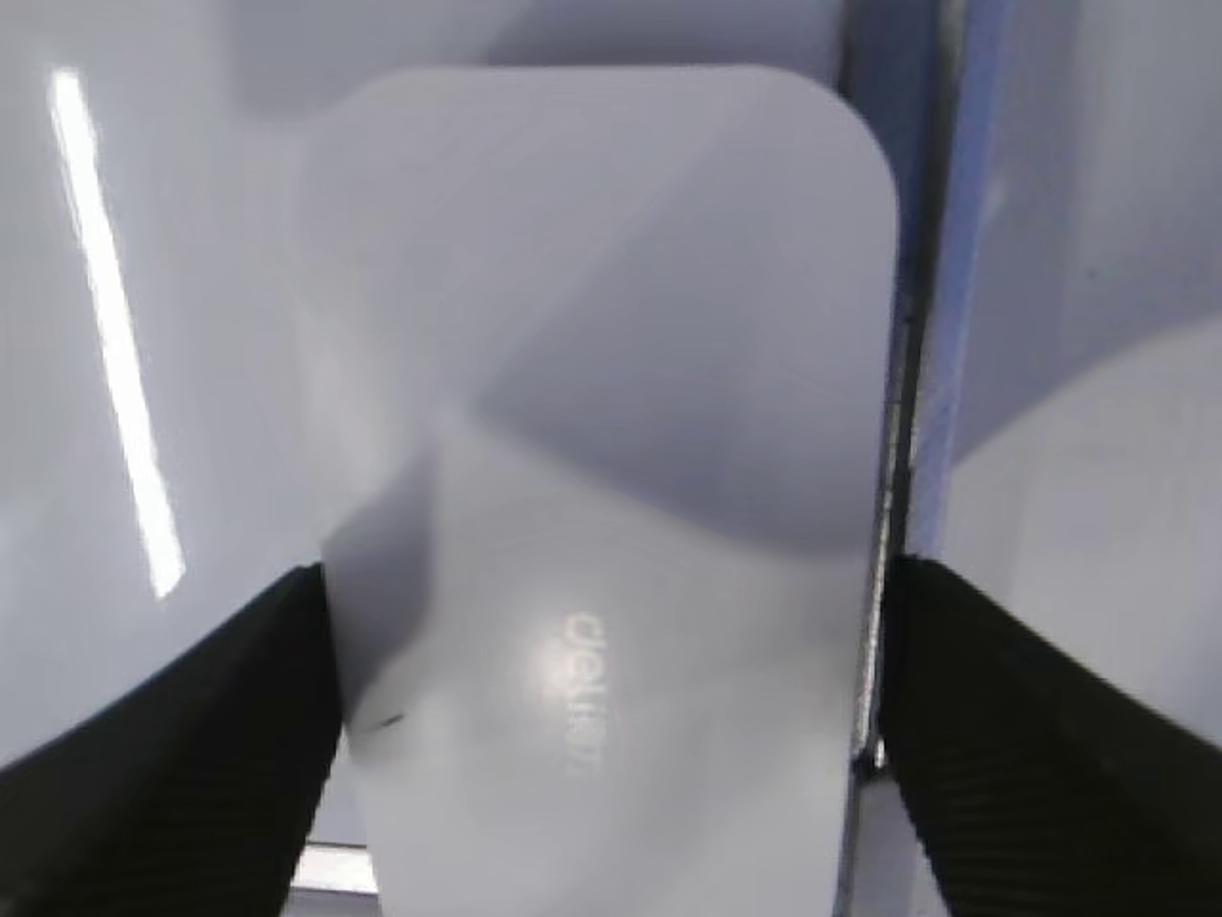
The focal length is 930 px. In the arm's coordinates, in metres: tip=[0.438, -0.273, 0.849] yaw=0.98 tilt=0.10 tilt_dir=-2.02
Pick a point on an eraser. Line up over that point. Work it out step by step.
Eraser: at (602, 499)
Spot straight below the gripper: (606, 620)
Offset right in the picture ≈ 0.000 m
Offset up in the picture ≈ 0.024 m
Picture right, in the arm's axes = (cos(yaw), sin(yaw)) = (cos(0.98), sin(0.98)) = (0.557, 0.830)
Picture up, in the arm's axes = (-sin(yaw), cos(yaw)) = (-0.830, 0.557)
Move = offset right * picture right + offset up * picture up = 0.000 * (0.557, 0.830) + 0.024 * (-0.830, 0.557) = (-0.020, 0.013) m
Target = tip + move = (0.438, -0.273) + (-0.020, 0.013) = (0.418, -0.260) m
Distance to move = sqrt((-0.020)^2 + 0.013^2) = 0.024 m
Lined up before the move (within 0.02 m)? 0.024 >= 0.02, so no
